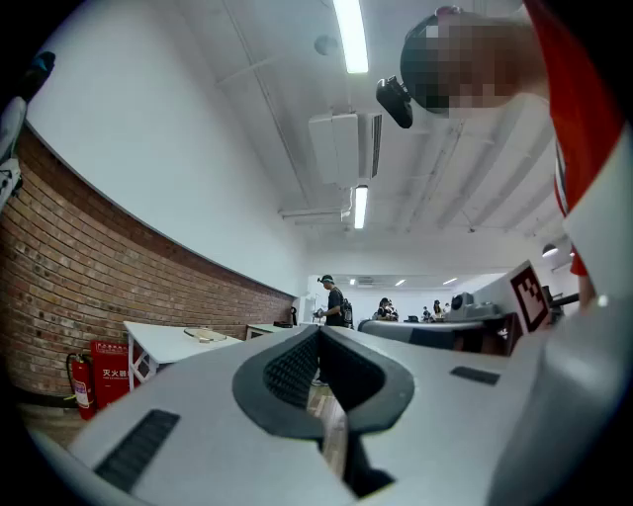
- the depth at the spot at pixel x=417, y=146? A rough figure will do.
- About 1.8 m
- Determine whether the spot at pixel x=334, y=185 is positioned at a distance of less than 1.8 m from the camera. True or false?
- False
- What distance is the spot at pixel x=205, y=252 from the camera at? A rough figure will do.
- About 1.3 m
